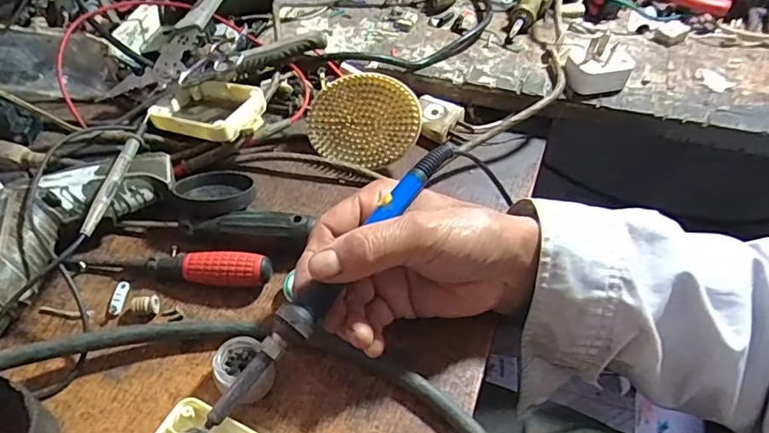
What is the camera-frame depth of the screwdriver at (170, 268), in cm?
35.1
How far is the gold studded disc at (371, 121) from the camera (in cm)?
42.3
